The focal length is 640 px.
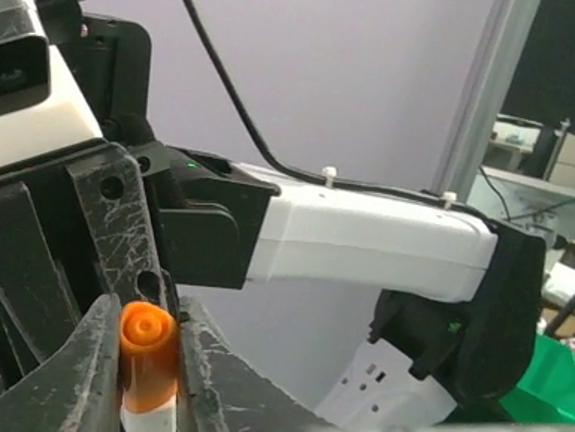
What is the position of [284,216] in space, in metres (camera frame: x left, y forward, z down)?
(0.003, 0.343, 0.000)

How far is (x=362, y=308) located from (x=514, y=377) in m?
0.342

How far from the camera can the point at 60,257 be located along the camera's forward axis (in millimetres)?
191

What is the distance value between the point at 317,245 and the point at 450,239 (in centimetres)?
9.6

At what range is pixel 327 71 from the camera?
2.314ft

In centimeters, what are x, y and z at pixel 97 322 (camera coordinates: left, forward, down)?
(3.7, 12.1, 2.1)

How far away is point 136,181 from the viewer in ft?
0.643

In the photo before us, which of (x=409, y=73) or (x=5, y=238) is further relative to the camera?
(x=409, y=73)

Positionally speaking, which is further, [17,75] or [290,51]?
[290,51]

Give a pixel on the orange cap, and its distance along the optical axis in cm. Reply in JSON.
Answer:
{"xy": [148, 349], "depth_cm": 12.3}

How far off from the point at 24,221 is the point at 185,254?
0.392 feet

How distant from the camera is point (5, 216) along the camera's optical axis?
0.178 m

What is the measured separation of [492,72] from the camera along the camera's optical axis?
74.4cm

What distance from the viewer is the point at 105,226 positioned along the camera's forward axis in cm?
19.2

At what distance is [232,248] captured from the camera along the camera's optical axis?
1.015ft

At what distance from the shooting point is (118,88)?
27.7cm

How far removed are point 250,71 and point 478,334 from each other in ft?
1.203

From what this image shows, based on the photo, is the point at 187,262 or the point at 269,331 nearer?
the point at 187,262
